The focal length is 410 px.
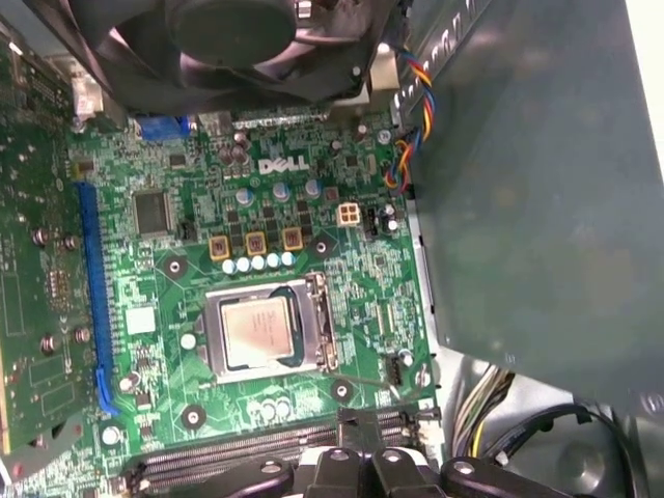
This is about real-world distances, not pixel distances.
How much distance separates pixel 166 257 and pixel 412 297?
0.426 feet

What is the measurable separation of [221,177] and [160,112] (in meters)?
0.059

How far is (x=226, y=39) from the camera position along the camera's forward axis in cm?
12.2

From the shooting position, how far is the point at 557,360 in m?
0.127

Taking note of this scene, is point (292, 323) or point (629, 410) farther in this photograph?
point (292, 323)

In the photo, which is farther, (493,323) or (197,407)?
(197,407)

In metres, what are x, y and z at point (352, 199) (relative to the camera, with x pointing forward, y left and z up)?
(0.222, -0.011, 0.029)

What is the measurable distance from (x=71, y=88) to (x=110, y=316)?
0.111m

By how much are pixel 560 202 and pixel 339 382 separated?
0.461 ft

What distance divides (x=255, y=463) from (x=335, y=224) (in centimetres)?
13.9

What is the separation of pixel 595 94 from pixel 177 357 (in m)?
0.198

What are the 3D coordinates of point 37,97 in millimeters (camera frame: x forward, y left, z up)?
(171, 124, 66)

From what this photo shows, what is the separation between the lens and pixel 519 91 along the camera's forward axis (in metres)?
0.127

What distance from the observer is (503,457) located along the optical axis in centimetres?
21.3

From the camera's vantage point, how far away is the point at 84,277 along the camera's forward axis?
0.614ft

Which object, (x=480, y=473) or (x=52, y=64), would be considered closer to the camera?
(x=480, y=473)

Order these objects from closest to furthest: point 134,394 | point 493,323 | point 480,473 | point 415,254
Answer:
point 480,473 → point 493,323 → point 134,394 → point 415,254

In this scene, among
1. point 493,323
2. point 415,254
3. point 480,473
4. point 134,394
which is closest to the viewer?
point 480,473

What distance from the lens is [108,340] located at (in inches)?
7.78

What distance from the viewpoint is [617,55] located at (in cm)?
9.1

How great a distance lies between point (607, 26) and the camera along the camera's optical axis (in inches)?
3.64

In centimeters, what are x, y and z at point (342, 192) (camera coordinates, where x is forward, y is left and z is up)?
(22.1, -0.6, 3.3)

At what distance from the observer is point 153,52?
138mm
